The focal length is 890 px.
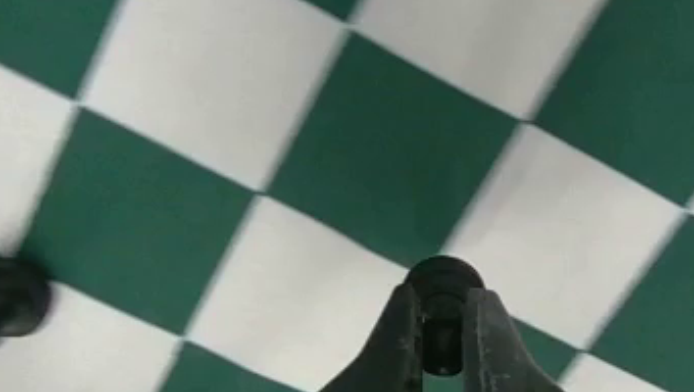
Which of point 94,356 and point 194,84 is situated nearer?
point 194,84

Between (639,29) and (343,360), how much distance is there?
89mm

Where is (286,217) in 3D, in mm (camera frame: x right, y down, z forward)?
(-11, 4, 174)

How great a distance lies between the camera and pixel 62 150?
17.3 cm

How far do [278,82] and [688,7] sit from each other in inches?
2.97

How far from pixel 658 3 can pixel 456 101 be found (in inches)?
1.59

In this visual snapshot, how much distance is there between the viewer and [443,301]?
0.439ft

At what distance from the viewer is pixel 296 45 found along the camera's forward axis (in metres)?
0.16

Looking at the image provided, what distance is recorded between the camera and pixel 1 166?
175 mm

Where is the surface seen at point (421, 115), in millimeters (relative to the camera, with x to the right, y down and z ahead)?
(14, -15, 164)

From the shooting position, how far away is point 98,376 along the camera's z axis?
192mm

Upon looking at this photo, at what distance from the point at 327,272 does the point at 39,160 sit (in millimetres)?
58

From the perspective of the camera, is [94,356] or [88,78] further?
[94,356]

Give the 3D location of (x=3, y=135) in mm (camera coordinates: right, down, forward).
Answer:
(-63, -11, 173)

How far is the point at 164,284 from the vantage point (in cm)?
18.2

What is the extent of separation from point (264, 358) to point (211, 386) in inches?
0.53

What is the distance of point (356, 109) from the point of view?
16.5cm

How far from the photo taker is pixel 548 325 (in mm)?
179

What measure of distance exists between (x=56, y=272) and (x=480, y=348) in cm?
10.5

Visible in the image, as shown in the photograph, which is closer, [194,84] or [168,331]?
[194,84]

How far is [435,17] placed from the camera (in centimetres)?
15.7
